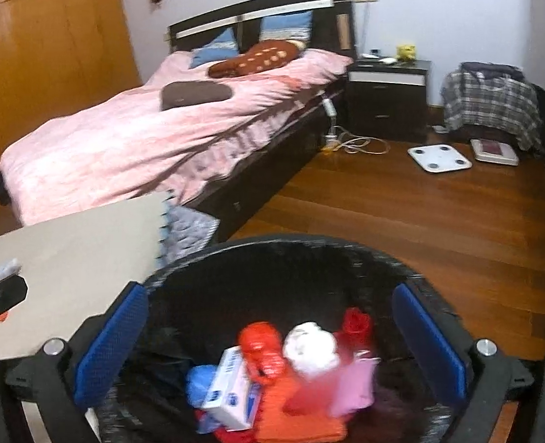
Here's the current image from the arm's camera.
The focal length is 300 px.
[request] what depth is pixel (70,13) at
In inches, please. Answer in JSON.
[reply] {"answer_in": 84.4}
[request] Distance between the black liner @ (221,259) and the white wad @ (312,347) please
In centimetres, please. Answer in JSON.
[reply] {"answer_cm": 15.5}
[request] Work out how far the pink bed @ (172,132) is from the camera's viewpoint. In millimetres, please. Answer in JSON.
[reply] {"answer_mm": 940}
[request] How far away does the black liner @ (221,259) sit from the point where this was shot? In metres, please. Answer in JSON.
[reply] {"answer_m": 0.371}
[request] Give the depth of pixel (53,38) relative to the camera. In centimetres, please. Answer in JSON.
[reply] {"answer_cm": 211.9}
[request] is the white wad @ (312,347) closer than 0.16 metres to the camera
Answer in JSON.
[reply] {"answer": false}
